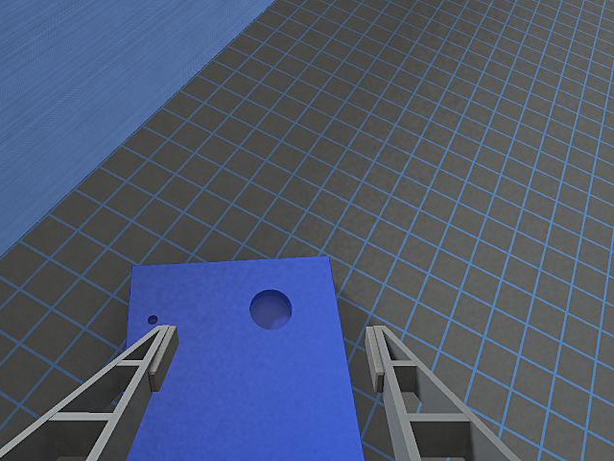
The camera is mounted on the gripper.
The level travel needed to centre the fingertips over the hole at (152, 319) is 0.058 m.
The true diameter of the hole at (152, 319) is 0.005 m.
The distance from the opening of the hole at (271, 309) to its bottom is 0.008 m.
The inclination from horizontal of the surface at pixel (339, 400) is 0°.
